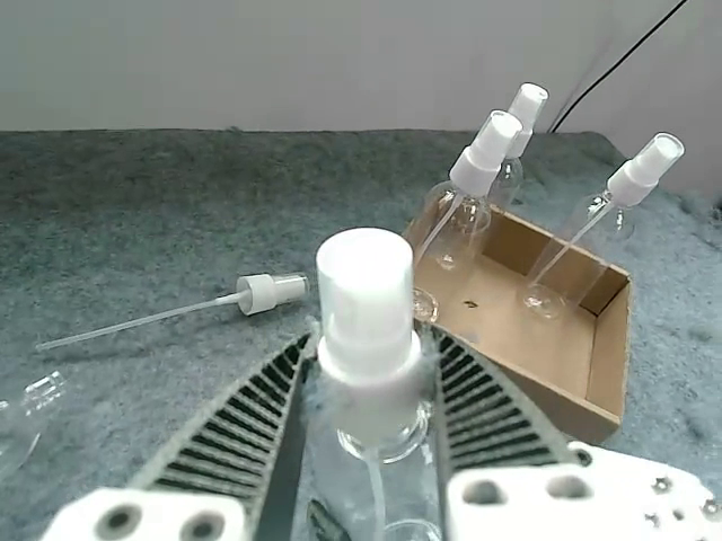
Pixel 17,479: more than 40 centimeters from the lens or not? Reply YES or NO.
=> NO
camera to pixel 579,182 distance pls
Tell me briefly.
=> Looks like 56.6 centimeters.
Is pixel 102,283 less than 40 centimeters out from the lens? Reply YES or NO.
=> YES
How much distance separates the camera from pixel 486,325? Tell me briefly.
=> About 35.7 centimeters from the camera.
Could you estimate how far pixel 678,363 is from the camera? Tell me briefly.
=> About 38.2 centimeters.
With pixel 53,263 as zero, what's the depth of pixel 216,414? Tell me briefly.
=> I'd say -20.1 centimeters.
